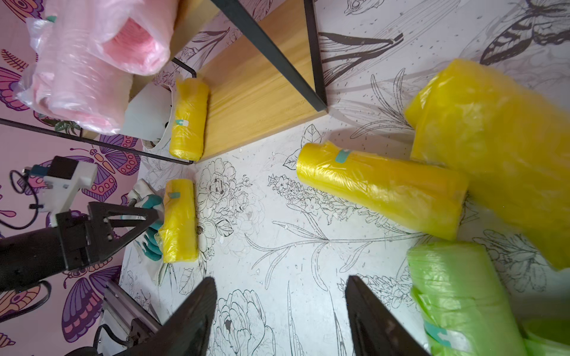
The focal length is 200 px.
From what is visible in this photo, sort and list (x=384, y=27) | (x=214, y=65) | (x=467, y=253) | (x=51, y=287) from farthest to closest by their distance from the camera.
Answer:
(x=51, y=287), (x=214, y=65), (x=384, y=27), (x=467, y=253)

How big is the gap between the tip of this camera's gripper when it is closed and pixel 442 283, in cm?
12.1

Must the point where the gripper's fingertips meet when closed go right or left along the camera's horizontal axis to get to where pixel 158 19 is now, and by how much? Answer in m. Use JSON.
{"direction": "left", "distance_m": 0.072}

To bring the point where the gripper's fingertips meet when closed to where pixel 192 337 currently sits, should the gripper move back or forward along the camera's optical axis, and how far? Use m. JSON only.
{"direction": "back", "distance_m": 0.022}

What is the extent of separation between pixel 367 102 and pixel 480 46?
0.326 feet

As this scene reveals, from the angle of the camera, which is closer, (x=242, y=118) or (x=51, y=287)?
(x=242, y=118)

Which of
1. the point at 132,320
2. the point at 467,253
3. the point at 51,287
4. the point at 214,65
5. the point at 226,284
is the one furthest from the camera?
the point at 51,287

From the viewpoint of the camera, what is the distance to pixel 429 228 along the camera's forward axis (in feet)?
0.485

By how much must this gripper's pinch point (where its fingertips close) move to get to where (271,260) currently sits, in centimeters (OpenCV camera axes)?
(-1.2, 5.8, 17.7)

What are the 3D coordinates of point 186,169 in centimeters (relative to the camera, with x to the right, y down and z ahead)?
(-20.1, -1.1, 43.1)

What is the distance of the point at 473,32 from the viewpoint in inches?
7.30

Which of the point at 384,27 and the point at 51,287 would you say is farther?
the point at 51,287

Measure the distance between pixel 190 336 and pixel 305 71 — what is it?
0.933ft

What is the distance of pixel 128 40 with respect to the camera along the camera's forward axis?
132mm

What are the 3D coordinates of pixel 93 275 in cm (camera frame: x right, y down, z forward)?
(-51.7, 26.2, 55.4)

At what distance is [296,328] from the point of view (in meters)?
0.238

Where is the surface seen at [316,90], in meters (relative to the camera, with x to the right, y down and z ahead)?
(0.047, -0.101, 0.256)

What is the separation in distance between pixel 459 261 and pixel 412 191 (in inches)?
2.00

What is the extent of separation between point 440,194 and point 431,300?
0.070m

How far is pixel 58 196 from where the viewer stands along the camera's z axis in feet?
0.866

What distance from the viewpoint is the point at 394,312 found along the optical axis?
187 mm

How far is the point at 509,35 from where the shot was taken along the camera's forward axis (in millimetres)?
171

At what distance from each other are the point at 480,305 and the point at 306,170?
0.508 feet

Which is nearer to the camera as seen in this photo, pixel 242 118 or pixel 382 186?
pixel 382 186

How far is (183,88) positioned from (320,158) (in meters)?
0.303

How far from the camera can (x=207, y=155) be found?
376mm

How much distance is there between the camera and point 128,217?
1.163ft
